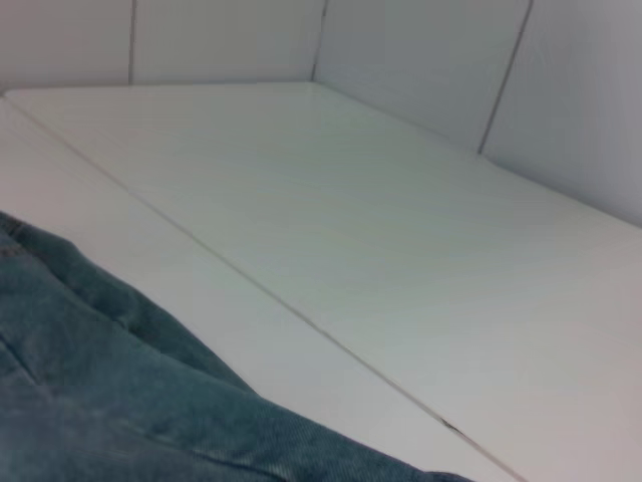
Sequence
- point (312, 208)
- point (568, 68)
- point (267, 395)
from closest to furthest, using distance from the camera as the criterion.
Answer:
point (267, 395)
point (312, 208)
point (568, 68)

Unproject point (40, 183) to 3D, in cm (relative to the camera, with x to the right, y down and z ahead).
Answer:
(-27.5, -5.7, 58.8)

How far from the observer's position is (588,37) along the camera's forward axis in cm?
87.1

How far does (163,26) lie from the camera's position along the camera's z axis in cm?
91.0

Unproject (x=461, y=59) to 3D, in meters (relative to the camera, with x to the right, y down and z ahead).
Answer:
(0.219, -0.298, 0.997)

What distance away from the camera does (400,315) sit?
1.676 feet

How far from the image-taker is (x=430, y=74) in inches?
40.90

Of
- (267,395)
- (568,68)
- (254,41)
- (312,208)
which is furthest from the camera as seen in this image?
(254,41)

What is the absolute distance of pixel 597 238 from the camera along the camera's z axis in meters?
0.78

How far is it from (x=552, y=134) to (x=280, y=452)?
759mm

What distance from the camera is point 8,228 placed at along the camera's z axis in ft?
1.41

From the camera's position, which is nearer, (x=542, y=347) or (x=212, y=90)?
(x=542, y=347)

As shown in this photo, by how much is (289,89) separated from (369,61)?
0.510ft

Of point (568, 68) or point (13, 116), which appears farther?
point (568, 68)

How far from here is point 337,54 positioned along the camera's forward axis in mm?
1151

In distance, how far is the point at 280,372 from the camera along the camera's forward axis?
1.358ft

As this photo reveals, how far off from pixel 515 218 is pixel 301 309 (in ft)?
1.32

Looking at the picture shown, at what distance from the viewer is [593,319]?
0.58 metres

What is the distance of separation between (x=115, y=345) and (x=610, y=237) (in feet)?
2.17

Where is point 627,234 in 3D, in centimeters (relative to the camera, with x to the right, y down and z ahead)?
(40.2, -1.1, 82.2)

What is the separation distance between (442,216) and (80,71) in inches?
21.38

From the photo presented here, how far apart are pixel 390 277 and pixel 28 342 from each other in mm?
317
